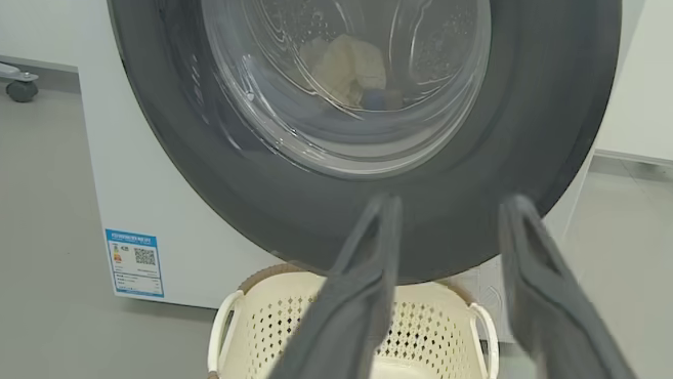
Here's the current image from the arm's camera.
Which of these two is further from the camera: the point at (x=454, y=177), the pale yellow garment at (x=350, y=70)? pale yellow garment at (x=350, y=70)
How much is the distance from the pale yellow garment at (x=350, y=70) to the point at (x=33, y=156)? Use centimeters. 81.4
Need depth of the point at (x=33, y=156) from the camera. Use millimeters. 1098
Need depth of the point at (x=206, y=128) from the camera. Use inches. 21.6
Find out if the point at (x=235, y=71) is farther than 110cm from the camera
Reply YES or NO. NO
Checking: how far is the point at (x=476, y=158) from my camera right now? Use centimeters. 38.8
